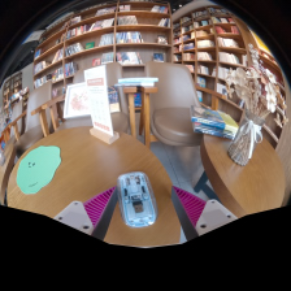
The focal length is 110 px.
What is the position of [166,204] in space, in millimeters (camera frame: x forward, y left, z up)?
(182, -38, -107)

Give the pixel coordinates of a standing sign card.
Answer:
(100, 108)

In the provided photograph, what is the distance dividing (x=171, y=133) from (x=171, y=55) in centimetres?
158.7

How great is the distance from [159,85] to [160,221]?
89.9 centimetres

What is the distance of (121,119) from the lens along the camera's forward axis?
675mm

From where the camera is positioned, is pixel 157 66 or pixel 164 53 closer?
pixel 157 66

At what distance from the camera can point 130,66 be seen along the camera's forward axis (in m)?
1.595

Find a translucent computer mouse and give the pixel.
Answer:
[135, 196]

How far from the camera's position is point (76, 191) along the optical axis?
7.42 inches

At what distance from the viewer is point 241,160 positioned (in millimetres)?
238

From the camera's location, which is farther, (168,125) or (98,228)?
(168,125)

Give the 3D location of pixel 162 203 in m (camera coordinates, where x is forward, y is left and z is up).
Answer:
(0.184, -0.031, -0.104)

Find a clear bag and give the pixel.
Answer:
(138,207)

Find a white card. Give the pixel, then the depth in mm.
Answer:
(78, 100), 729 mm

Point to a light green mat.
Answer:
(38, 168)

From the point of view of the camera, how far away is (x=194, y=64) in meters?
2.325

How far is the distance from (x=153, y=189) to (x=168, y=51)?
2.066m

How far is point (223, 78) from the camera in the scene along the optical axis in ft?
4.700

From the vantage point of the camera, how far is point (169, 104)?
2.884 ft

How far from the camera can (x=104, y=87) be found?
0.237m

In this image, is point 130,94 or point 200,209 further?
point 130,94

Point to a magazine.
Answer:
(216, 125)

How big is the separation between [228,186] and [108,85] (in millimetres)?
949
